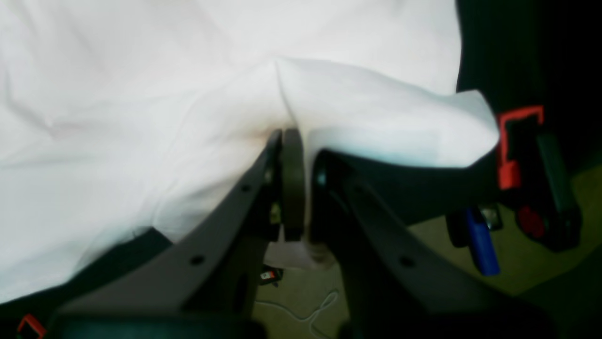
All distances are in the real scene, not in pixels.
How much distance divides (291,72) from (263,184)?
0.245 feet

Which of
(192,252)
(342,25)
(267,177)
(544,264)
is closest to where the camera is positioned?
(192,252)

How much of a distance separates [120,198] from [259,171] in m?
0.122

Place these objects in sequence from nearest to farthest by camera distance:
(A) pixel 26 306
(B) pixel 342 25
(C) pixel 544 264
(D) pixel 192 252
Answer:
(D) pixel 192 252
(B) pixel 342 25
(A) pixel 26 306
(C) pixel 544 264

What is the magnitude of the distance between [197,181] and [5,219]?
0.128m

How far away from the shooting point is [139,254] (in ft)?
0.598

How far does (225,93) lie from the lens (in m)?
0.143

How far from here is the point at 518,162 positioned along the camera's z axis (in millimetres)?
179

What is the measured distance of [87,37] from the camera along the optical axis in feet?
0.450

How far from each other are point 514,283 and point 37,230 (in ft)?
4.569

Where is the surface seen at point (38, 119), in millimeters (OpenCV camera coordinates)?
(-152, -29, 147)

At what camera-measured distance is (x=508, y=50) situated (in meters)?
0.167

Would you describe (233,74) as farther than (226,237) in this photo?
Yes

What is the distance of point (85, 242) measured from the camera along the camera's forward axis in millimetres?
167

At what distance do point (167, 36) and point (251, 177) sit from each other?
10.3 cm

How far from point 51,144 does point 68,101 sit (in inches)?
1.13

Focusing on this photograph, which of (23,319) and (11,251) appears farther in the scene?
(23,319)

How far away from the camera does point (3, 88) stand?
0.461 ft

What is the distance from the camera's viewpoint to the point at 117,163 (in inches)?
6.09

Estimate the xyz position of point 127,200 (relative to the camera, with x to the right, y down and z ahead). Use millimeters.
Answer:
(-109, 19, 161)

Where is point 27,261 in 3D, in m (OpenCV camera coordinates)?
(-0.180, 0.060, 0.166)

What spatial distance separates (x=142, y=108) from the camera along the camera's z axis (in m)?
0.147

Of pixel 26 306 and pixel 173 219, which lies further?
pixel 26 306
